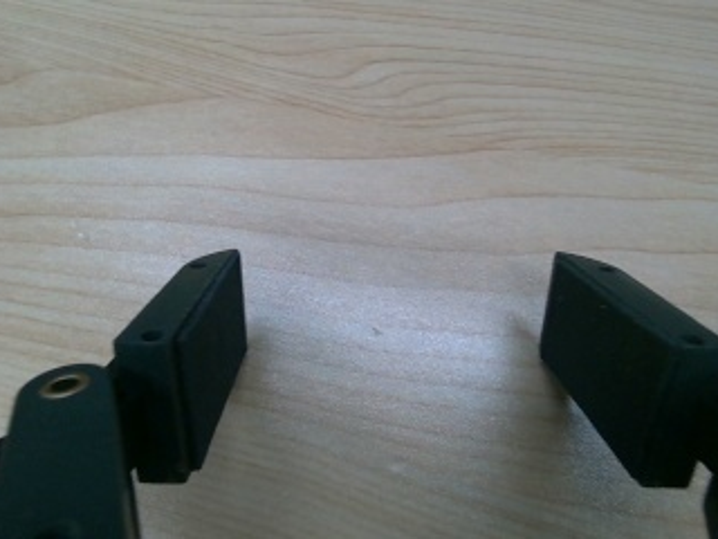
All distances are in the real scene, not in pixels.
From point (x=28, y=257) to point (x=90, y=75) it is 64 millimeters.
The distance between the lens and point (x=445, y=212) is 127 millimeters.
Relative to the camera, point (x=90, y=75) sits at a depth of 147 millimeters.
